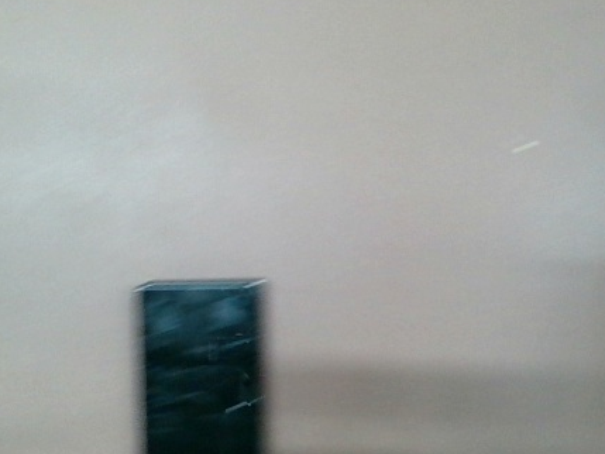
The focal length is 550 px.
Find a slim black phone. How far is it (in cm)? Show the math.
Location: (203, 423)
Endpoints: (144, 418), (261, 415)
Span in the image = sqrt((261 - 144)**2 + (418 - 415)**2) = 117 px
Physical span ~ 6.9 cm
Depth = focal length * physical span / span in the image = 550 * 6.9 / 117 = 32.4 cm
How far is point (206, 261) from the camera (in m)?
0.323
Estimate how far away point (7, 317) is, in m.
0.320
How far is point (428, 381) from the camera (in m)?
0.328
